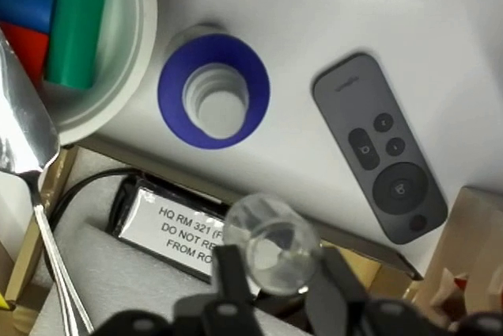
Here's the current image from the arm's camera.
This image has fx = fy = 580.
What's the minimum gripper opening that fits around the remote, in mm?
48
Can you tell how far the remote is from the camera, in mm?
400
